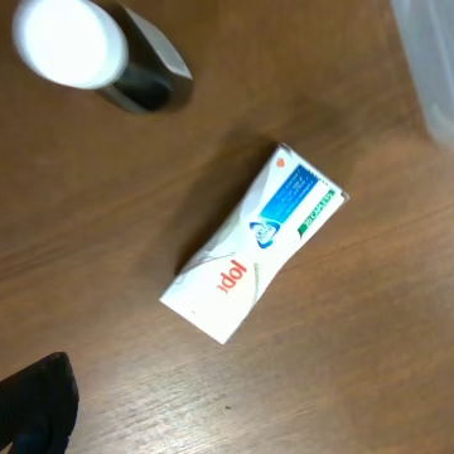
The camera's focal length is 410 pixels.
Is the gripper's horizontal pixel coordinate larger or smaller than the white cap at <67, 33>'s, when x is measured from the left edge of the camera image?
Larger
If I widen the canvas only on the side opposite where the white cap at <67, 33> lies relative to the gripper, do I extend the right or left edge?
Right
